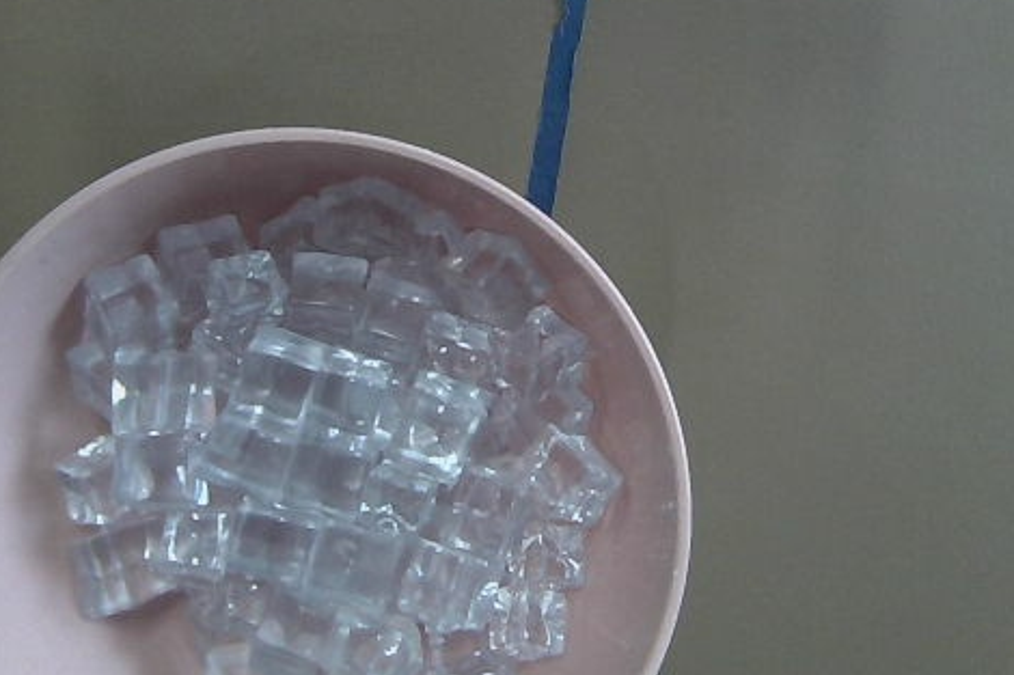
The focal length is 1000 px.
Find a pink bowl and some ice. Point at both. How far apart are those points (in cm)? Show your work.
Pink bowl: pixel (18, 652), depth ≈ 27.7 cm
Ice: pixel (87, 473), depth ≈ 29.9 cm
Difference in the image plane ≈ 4.6 cm
Depth difference = 29.9 - 27.7 = 2.2 cm
Distance = sqrt(difference in the image plane^2 + depth difference^2) = sqrt(4.6^2 + 2.2^2) = 5.1 cm
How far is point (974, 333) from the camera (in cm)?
35.4
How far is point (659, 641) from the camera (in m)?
0.260
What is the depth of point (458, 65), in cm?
35.0
